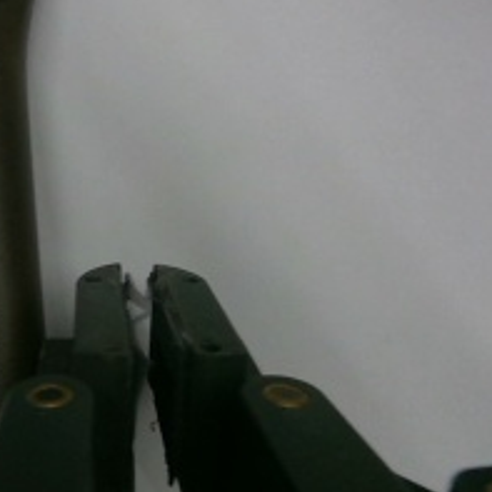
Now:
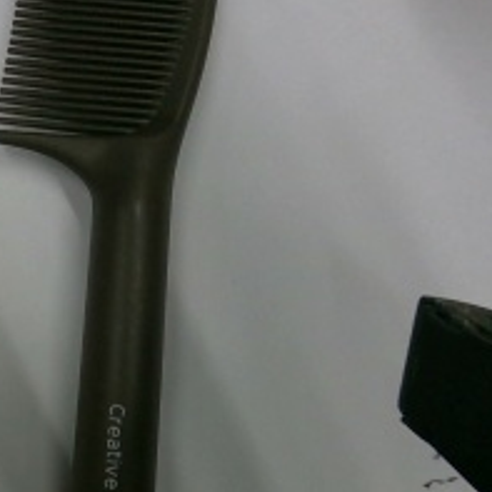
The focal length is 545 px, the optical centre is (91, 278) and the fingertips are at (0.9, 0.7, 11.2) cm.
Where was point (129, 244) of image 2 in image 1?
out of view
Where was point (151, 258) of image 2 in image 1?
[4, 137]
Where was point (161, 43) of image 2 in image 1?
out of view
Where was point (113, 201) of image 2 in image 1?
out of view
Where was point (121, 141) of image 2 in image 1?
out of view
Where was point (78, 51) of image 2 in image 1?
out of view
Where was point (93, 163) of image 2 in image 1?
out of view
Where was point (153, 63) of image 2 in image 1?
out of view
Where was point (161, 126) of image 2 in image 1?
out of view
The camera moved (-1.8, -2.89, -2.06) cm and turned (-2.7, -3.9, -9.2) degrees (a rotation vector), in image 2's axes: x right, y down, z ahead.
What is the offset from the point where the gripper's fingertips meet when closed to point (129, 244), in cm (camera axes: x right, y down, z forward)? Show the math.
Same point in image 1: out of view, so can't triangulate
Depth by eye ≈ 12.3 cm
Right of the camera = (x − centre x) × depth ÷ focal length = (129 − 91) × 12.3 ÷ 545 = 0.9 cm
Down from the camera = (y − centre y) × depth ÷ focal length = (244 − 278) × 12.3 ÷ 545 = -0.8 cm
Offset = (right, down, depth) − fingertips = (0.9, -0.8, 12.3) − (0.9, 0.7, 11.2) = (0.0, -1.5, 1.1) cm
Between the fingers? maybe
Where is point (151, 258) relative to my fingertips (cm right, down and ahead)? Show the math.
Same point in image 1: (4, 137)
Lens distortion: small
Without the rotation = (4, 137) rotated by (2.7, 3.9, 9.2) degrees = (66, 101)
Shift in y = 101 − 258 = -157 px
Pixels from centre = 101 − 278 = -177 px
Depth = (focal length × move down − pixels from centre × move ahead) ÷ shift = (545 × (-2.89) − (-177) × (-2.06)) ÷ (-157) = (-1575.05 − 364.62) ÷ (-157) = -1939.67 ÷ (-157) = 12.4 cm
Right of the camera = (x − centre x) × depth ÷ focal length = (151 − 91) × 12.4 ÷ 545 = 1.4 cm
Down from the camera = (y − centre y) × depth ÷ focal length = (258 − 278) × 12.4 ÷ 545 = -0.5 cm
Offset = (right, down, depth) − fingertips = (1.4, -0.5, 12.4) − (0.9, 0.7, 11.2) = (0.5, -1.2, 1.2) cm
Between the fingers? maybe
